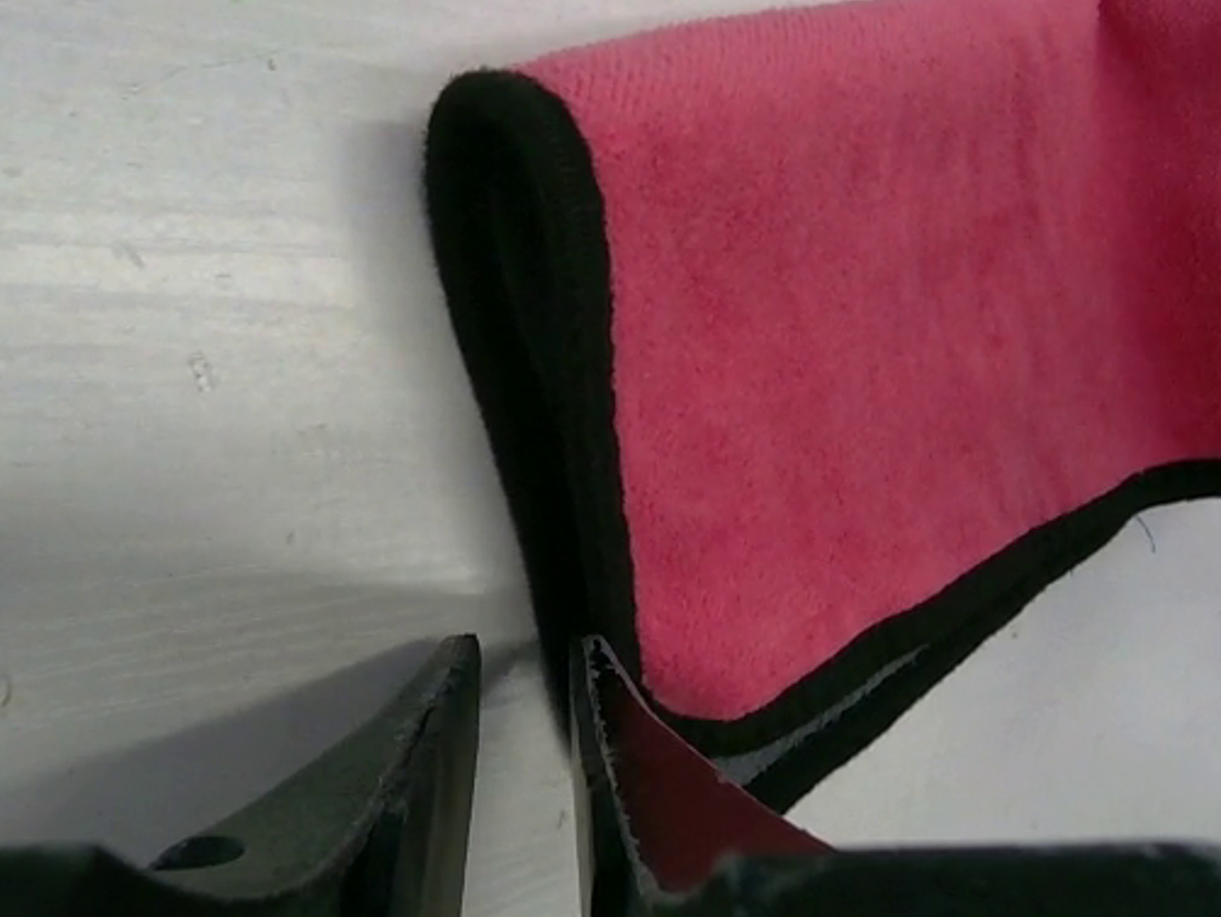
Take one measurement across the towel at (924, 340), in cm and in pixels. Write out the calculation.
Physical size ≈ 14.6 cm
Edge pixels: (873, 1), (971, 650)
Size in pixels = √((971 − 873)² + (650 − 1)²) = 656 px
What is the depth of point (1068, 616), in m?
0.265
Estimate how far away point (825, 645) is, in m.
0.189
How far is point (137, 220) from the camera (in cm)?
12.1
